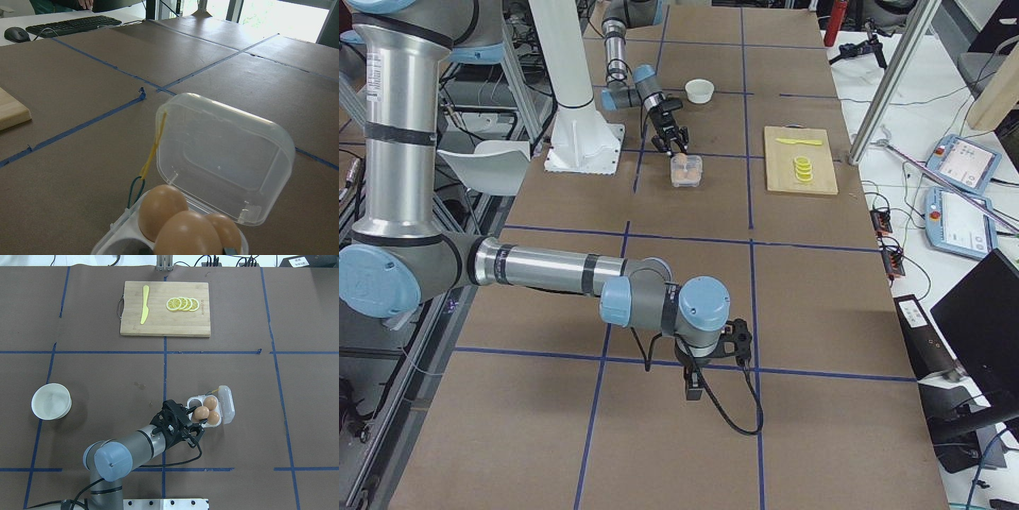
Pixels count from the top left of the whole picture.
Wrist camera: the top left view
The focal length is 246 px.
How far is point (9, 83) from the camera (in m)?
0.455
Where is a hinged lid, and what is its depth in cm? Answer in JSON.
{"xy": [222, 154], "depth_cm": 19.8}
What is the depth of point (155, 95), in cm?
47.8
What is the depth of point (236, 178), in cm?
20.5
